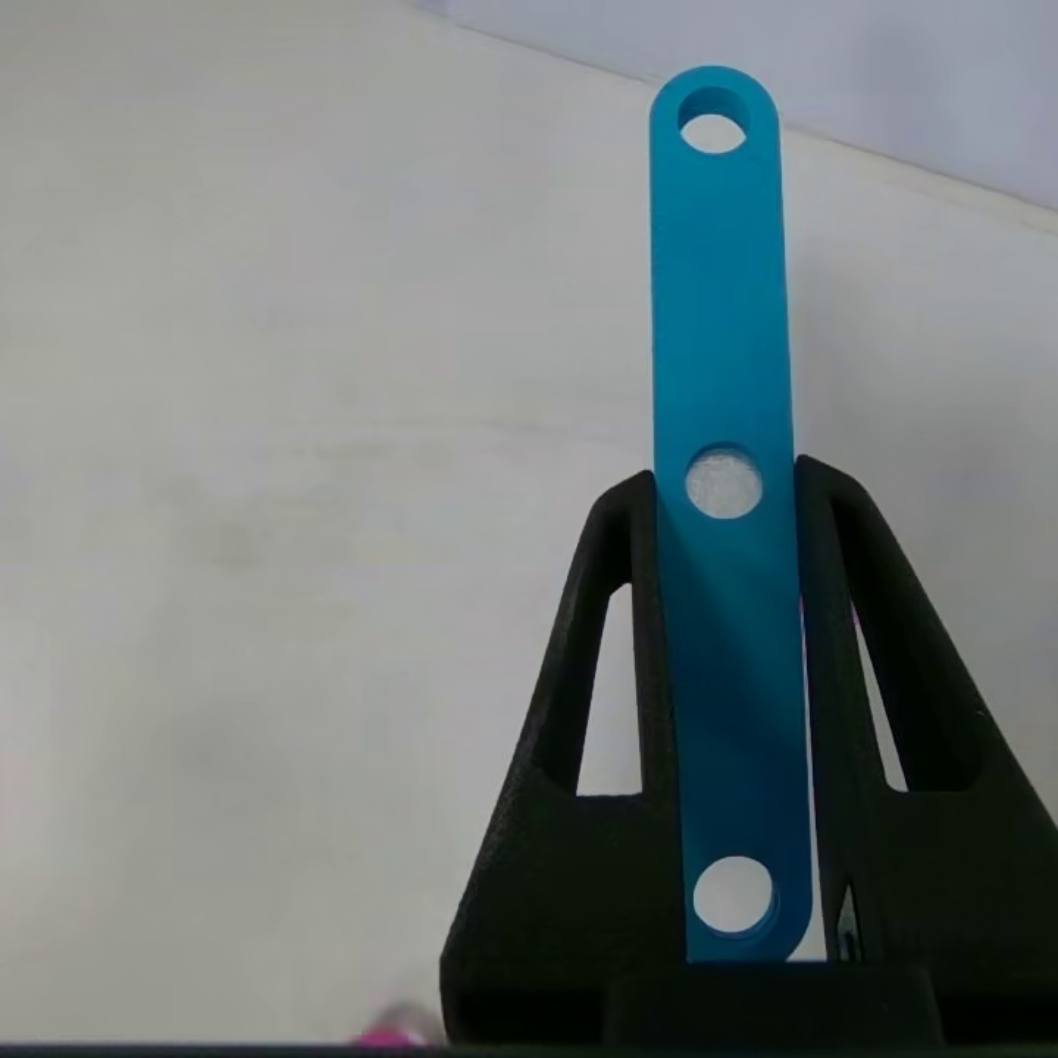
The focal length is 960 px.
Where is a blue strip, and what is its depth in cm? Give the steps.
Location: (726, 369)
Endpoints: (657, 517), (793, 510)
Span in the image = √((793 - 657)² + (517 - 510)²) = 136 px
Physical span ≈ 1.8 cm
Depth = focal length × physical span / span in the image = 960 × 1.8 / 136 = 12.7 cm
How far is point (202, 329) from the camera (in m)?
0.260
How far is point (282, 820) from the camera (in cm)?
22.1
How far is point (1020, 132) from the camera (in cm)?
23.2
